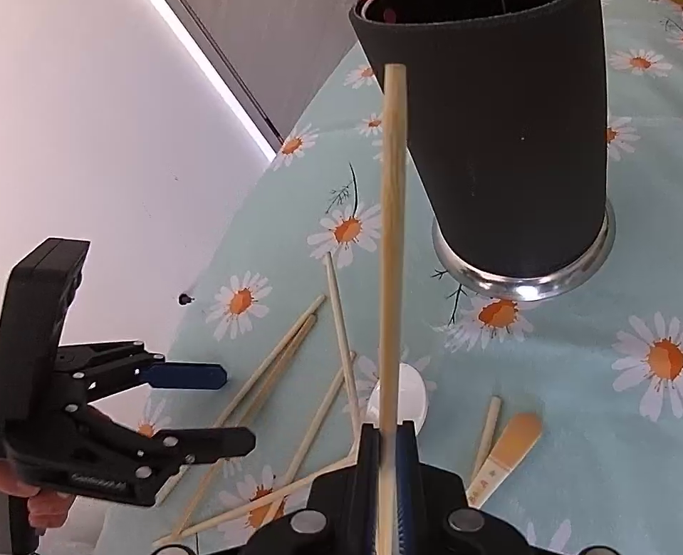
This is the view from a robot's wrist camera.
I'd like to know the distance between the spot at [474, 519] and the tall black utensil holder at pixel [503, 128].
14 cm.

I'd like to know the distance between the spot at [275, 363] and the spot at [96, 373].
12 cm.

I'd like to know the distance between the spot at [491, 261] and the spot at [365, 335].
9 cm.

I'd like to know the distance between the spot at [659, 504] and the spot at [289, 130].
179 cm.

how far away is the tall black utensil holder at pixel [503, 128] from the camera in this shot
16 cm.

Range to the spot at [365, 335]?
27 cm.

